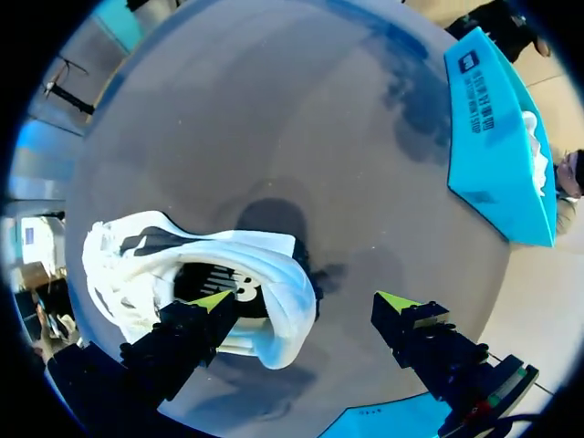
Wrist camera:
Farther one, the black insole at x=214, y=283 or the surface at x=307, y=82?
The surface at x=307, y=82.
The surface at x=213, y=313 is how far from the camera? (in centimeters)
~7.6 centimeters.
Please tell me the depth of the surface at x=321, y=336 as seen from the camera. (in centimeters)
~20.5 centimeters.
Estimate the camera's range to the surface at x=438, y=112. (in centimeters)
~21.3 centimeters.
